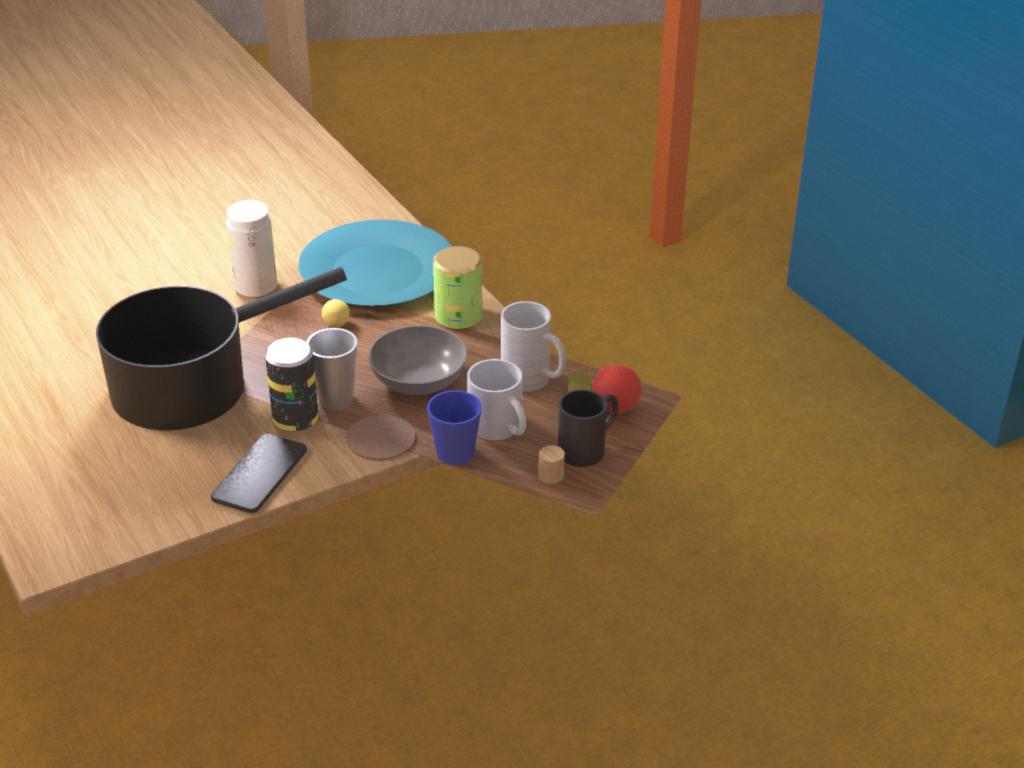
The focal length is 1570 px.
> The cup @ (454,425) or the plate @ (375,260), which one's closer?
The cup.
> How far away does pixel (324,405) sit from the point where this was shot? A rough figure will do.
2.3 metres.
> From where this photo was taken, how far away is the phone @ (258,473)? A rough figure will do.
2.1 metres.
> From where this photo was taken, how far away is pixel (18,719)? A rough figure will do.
2.7 metres.
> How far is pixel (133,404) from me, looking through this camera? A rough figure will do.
2.2 metres.
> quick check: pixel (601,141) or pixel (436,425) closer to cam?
Pixel (436,425).
